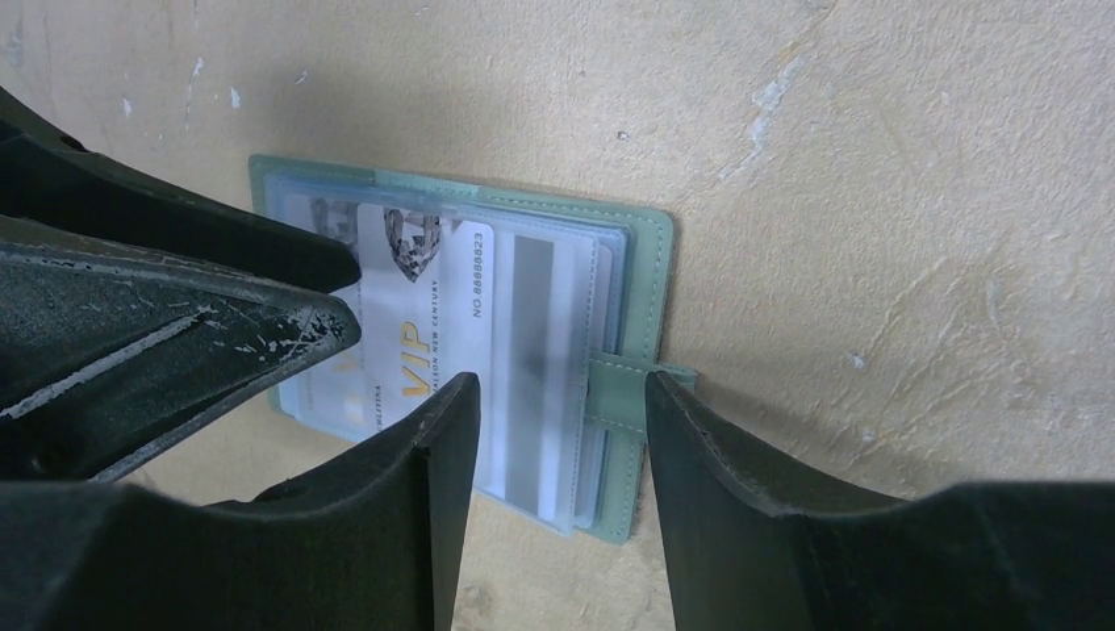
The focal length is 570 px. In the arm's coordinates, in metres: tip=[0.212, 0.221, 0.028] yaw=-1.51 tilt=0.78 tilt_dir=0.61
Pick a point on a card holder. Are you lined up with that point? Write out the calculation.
Card holder: at (621, 367)
Spot straight below the gripper: (593, 362)
Offset right in the image: about 0.009 m
Offset up in the image: about -0.001 m
Image right, in the arm's axes = (cos(yaw), sin(yaw)) = (cos(-1.51), sin(-1.51)) = (0.061, -0.998)
Image up, in the arm's axes = (-sin(yaw), cos(yaw)) = (0.998, 0.061)
Move = offset right * image right + offset up * image up = 0.009 * (0.061, -0.998) + (-0.001) * (0.998, 0.061) = (0.000, -0.009) m
Target = tip + move = (0.212, 0.221) + (0.000, -0.009) = (0.212, 0.212) m
Distance to move = sqrt(0.000^2 + (-0.009)^2) = 0.009 m
Lined up (within 0.02 m)? 0.009 < 0.02, so yes
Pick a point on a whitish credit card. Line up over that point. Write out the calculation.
Whitish credit card: at (424, 255)
Spot straight below the gripper: (593, 362)
Offset right in the image: about -0.055 m
Offset up in the image: about 0.028 m
Image right, in the arm's axes = (cos(yaw), sin(yaw)) = (cos(-1.51), sin(-1.51)) = (0.061, -0.998)
Image up, in the arm's axes = (-sin(yaw), cos(yaw)) = (0.998, 0.061)
Move = offset right * image right + offset up * image up = -0.055 * (0.061, -0.998) + 0.028 * (0.998, 0.061) = (0.025, 0.057) m
Target = tip + move = (0.212, 0.221) + (0.025, 0.057) = (0.237, 0.278) m
Distance to move = sqrt(0.025^2 + 0.057^2) = 0.062 m
Lined up already (within 0.02 m)? 0.062 >= 0.02, so no
